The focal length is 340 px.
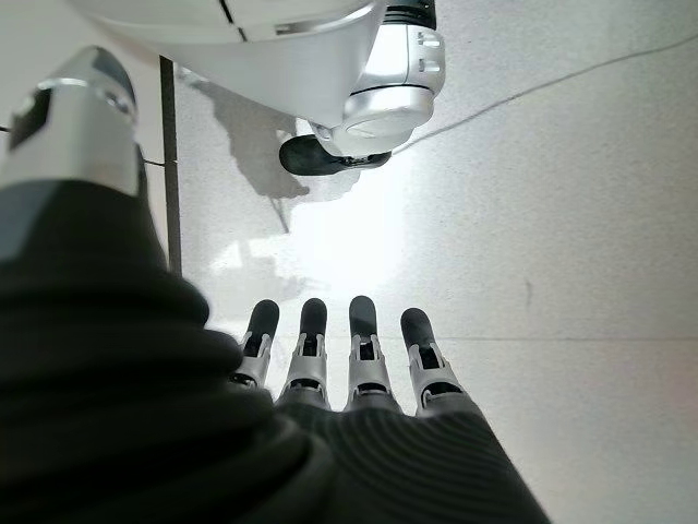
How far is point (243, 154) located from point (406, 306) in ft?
1.266

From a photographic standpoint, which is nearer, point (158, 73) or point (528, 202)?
point (158, 73)

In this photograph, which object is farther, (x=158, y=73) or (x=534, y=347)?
(x=534, y=347)

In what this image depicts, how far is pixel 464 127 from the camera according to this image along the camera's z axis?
1.929 ft

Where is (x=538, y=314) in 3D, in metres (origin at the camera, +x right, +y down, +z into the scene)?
(0.383, 0.132, 0.632)

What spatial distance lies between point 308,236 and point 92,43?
368 millimetres

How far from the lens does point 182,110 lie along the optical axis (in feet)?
1.816

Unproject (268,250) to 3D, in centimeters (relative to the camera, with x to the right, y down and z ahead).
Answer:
(-9.8, 1.5, 59.3)

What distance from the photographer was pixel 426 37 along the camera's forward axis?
23.6 centimetres

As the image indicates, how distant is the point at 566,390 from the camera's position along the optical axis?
652 millimetres

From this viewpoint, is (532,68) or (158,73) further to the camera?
(532,68)

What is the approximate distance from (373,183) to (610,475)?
72.5 centimetres

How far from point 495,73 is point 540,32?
0.095m

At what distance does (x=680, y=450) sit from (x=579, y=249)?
46.6cm

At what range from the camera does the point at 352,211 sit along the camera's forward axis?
0.595m

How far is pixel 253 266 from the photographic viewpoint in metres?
0.595

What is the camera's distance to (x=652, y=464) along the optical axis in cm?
68.2

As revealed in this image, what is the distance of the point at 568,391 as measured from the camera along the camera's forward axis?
2.139 ft

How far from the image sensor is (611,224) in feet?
2.028

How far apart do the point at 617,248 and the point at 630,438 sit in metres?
0.372

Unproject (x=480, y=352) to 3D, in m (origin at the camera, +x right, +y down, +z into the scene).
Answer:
(0.282, 0.201, 0.635)
